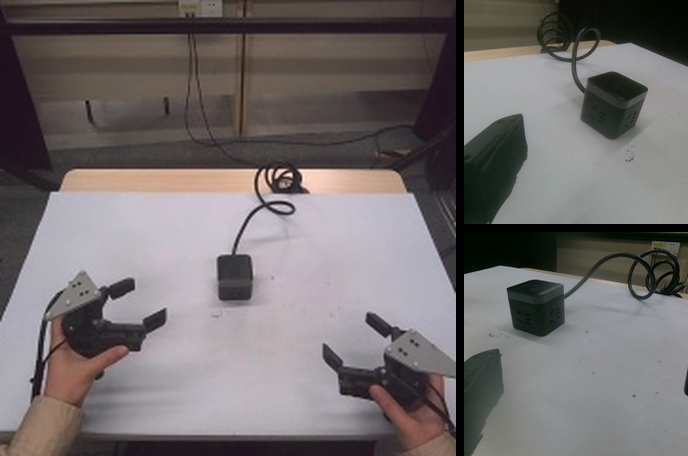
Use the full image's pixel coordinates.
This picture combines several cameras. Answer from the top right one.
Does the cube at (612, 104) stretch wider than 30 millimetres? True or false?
True.
